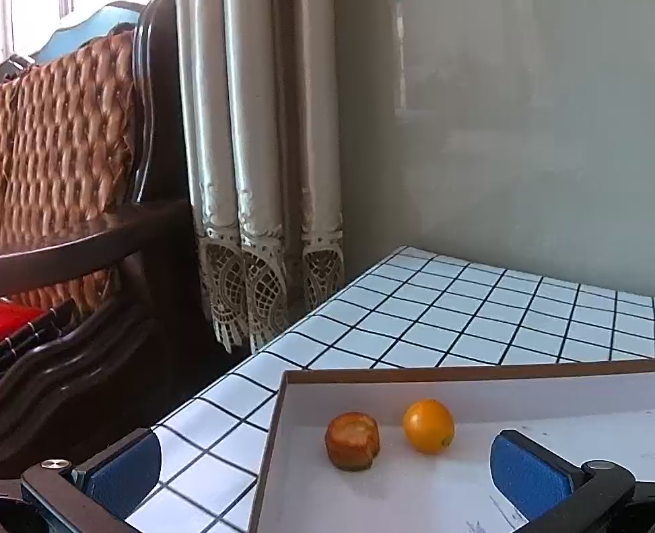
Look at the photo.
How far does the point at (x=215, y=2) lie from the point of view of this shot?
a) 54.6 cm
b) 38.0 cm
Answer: a
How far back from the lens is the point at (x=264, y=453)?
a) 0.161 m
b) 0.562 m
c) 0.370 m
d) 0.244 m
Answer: d
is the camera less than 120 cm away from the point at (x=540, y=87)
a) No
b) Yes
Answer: b
